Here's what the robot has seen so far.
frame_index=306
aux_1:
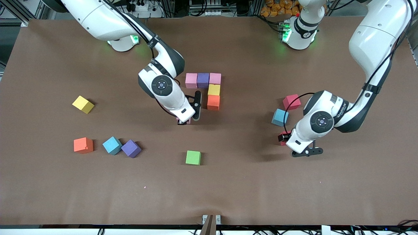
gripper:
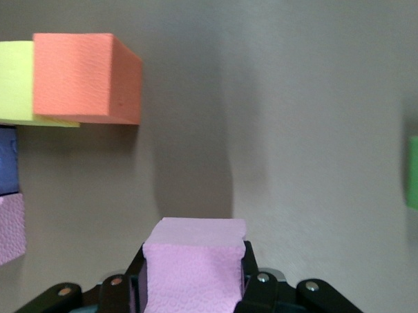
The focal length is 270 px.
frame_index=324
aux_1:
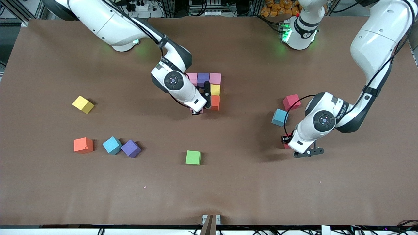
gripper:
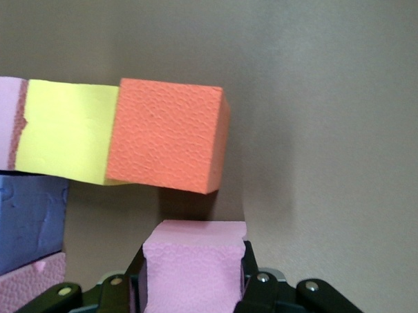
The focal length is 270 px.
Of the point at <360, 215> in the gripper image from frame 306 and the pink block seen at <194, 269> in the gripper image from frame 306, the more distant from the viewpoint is the point at <360, 215> in the gripper image from frame 306.
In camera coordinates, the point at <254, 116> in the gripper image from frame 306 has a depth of 0.238 m.
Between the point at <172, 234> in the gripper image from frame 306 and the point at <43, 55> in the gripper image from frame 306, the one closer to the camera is the point at <172, 234> in the gripper image from frame 306.
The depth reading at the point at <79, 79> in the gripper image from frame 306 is 0.194 m.
